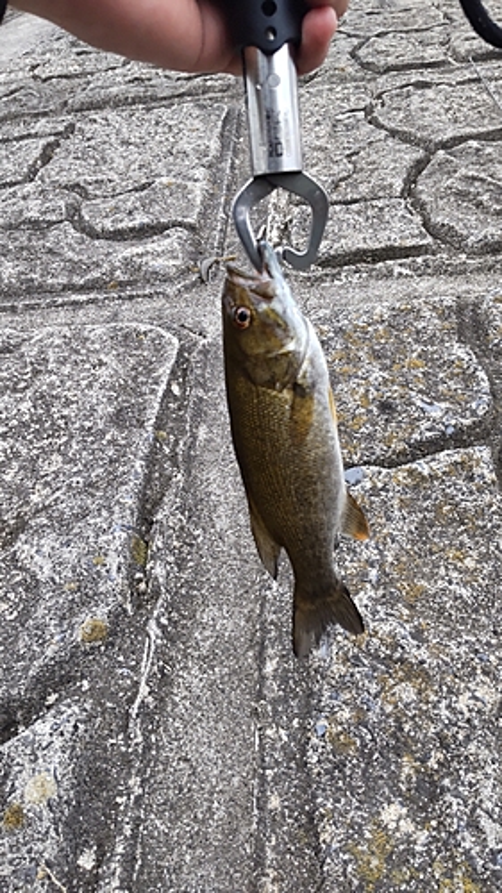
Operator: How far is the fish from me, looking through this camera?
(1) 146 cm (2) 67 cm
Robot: (2)
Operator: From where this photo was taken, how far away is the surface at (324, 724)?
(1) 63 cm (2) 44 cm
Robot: (1)
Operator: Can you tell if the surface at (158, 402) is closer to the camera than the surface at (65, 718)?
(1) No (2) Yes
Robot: (1)
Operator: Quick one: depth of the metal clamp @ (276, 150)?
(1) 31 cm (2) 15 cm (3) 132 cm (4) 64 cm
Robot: (4)
